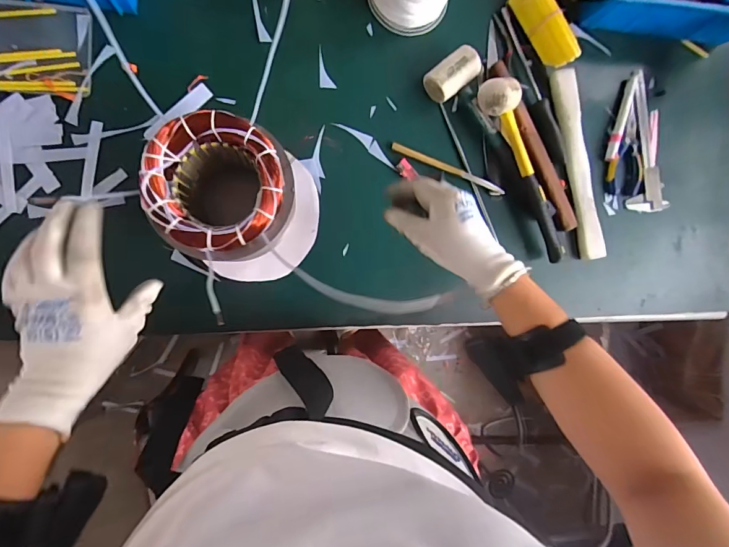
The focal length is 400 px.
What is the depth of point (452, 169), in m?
0.609
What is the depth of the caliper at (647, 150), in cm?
65.2
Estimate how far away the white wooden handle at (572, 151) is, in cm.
63.4
